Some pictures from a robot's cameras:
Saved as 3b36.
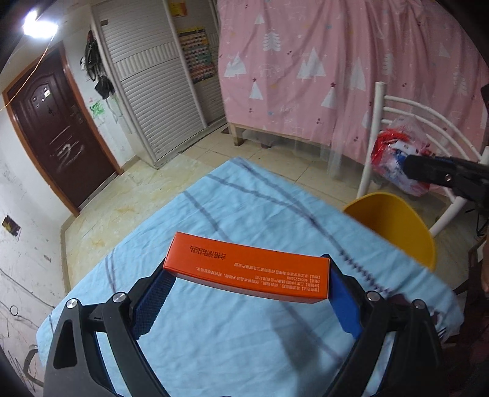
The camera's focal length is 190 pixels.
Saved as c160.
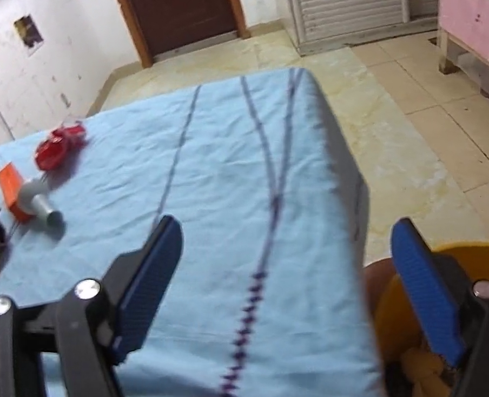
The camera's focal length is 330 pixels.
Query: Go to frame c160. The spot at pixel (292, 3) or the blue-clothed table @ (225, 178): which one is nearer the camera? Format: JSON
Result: {"answer": "blue-clothed table @ (225, 178)"}
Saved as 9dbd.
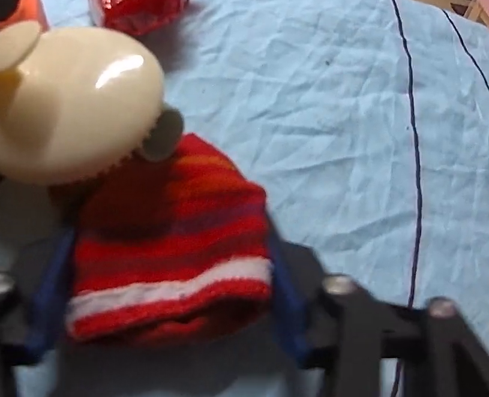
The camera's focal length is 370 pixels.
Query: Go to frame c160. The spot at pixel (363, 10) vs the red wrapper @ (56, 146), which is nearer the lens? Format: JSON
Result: {"answer": "red wrapper @ (56, 146)"}
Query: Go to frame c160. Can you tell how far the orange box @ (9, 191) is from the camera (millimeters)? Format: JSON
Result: {"answer_mm": 261}
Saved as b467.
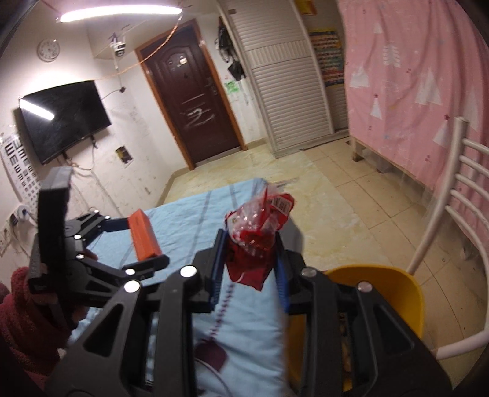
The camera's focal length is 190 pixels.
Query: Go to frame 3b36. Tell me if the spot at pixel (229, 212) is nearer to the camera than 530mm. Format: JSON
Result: {"answer": true}
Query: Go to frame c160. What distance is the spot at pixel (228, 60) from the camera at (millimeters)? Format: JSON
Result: {"answer_mm": 2122}
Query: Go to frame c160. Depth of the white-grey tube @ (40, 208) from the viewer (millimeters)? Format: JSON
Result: {"answer_mm": 236}
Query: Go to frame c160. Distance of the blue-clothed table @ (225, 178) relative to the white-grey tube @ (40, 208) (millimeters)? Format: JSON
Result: {"answer_mm": 157}
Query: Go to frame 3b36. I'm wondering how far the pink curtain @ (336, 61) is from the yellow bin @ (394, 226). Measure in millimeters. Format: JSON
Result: {"answer_mm": 985}
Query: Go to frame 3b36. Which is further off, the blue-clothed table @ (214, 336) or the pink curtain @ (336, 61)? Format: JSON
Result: {"answer": "pink curtain"}
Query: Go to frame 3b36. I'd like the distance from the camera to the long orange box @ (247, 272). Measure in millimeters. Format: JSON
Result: {"answer_mm": 92}
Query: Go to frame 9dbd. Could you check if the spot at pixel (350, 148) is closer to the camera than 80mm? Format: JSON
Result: {"answer": false}
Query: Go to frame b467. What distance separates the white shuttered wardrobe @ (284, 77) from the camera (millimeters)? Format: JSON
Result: {"answer_mm": 1583}
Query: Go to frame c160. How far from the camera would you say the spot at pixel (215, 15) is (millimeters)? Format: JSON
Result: {"answer_mm": 2235}
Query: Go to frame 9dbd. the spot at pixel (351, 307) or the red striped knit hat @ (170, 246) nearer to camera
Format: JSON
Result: {"answer": "spot at pixel (351, 307)"}
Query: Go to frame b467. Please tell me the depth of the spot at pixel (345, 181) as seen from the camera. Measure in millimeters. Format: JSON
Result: {"answer_mm": 1367}
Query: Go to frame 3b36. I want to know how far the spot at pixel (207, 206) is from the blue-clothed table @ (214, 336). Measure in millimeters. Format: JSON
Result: {"answer_mm": 156}
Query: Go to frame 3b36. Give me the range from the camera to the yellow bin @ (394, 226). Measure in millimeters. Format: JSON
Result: {"answer_mm": 342}
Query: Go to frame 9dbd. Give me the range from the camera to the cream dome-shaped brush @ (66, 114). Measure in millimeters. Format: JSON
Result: {"answer_mm": 90}
